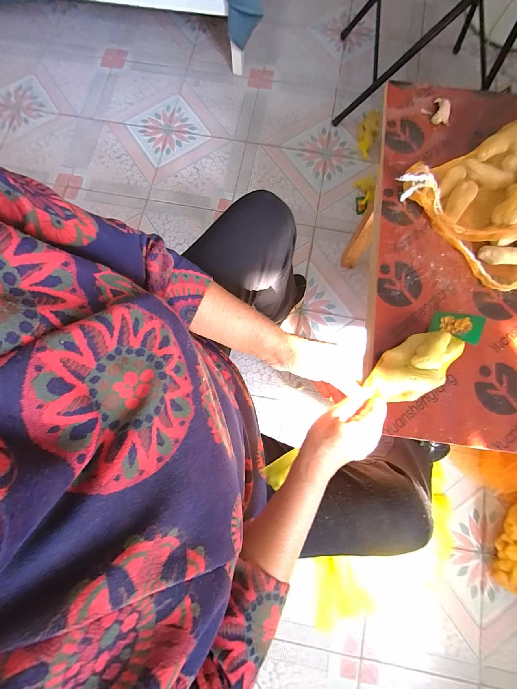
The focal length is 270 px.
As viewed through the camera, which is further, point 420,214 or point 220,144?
point 220,144

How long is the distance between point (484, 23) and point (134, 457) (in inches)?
77.86

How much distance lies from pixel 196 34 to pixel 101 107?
0.517 meters

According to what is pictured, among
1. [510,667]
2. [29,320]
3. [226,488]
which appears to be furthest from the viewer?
[510,667]

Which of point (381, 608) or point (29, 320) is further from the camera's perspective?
point (381, 608)

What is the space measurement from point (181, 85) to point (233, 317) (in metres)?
1.348

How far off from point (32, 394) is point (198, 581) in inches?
5.78

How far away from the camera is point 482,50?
3.976 feet

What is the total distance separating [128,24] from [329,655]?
2389mm

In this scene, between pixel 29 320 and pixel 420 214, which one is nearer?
pixel 29 320

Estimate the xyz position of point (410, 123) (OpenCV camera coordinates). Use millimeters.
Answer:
(269, -391, 481)

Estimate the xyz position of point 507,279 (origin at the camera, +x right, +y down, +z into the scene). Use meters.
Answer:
(0.385, -0.100, 0.419)

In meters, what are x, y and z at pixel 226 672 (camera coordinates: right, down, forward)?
(-0.027, 0.274, 0.227)

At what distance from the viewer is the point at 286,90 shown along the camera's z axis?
111.3cm

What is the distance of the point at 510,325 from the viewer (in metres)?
0.404

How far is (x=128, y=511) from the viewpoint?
0.158m

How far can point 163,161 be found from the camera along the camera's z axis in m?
1.022

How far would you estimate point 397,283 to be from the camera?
0.414 meters

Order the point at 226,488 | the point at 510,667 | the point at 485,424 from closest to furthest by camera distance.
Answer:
the point at 226,488, the point at 485,424, the point at 510,667

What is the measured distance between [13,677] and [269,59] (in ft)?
5.521

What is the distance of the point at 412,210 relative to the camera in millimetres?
442

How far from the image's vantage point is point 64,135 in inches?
42.14

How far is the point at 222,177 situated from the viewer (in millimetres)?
1020
